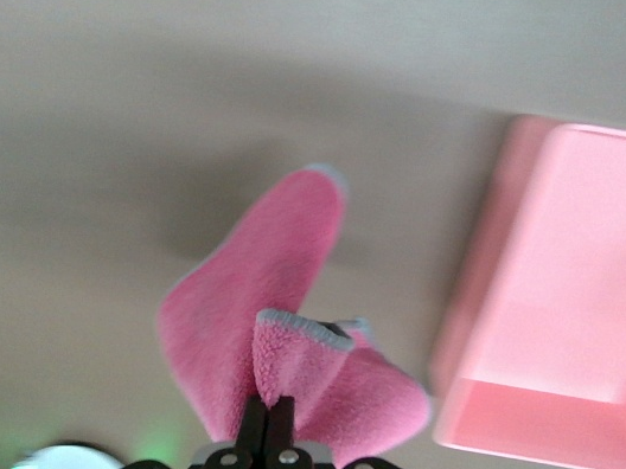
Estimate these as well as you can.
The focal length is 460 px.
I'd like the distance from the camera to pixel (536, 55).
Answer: 40.0cm.
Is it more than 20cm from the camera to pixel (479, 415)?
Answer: Yes.
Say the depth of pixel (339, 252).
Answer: 48.4cm.
